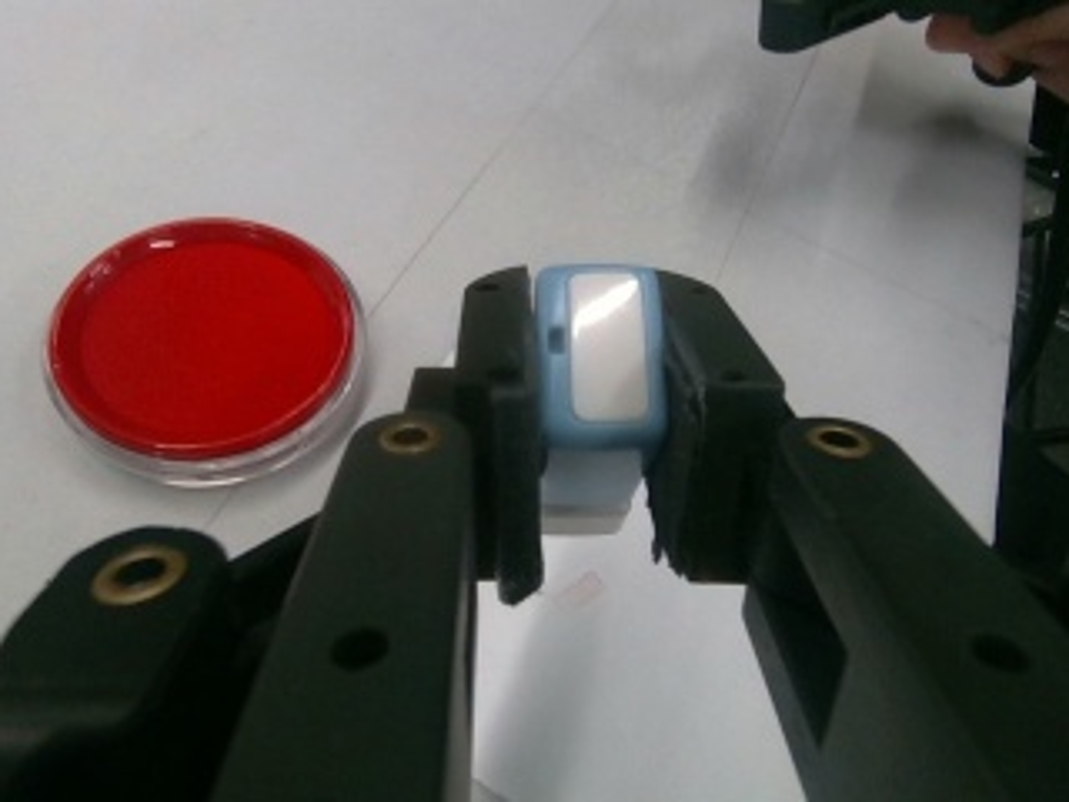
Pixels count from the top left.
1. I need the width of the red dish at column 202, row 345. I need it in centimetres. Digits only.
7.3
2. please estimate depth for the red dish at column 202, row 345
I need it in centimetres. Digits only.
18.9
